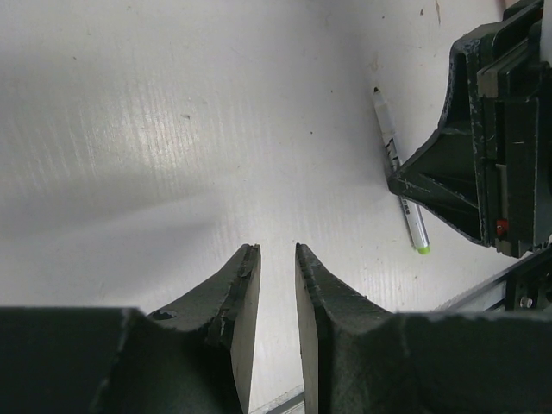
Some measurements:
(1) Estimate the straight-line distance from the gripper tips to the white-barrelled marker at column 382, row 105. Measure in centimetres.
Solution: 12.9
